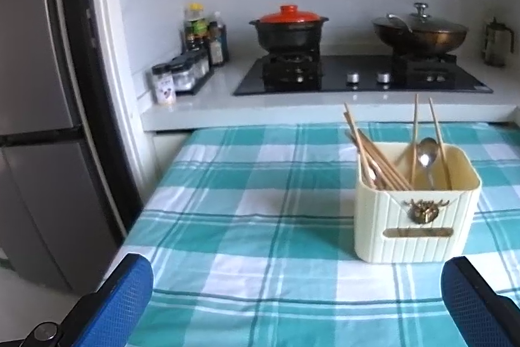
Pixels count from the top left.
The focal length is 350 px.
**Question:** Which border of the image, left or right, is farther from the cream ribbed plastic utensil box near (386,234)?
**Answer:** Left.

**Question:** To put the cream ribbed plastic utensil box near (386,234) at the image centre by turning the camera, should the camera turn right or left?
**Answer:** Right.

